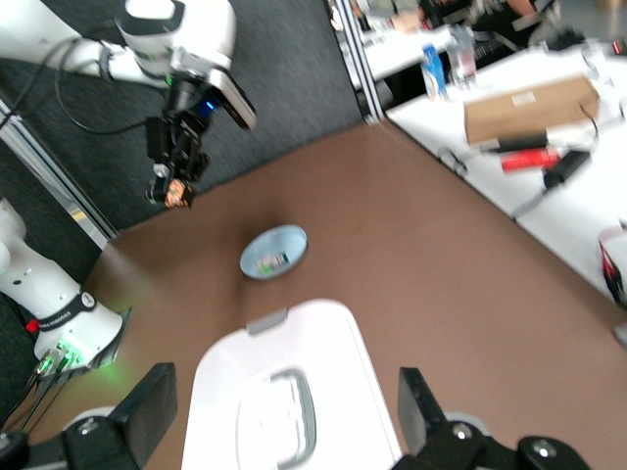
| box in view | Yes |
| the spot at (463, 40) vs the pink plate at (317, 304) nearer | Not visible |
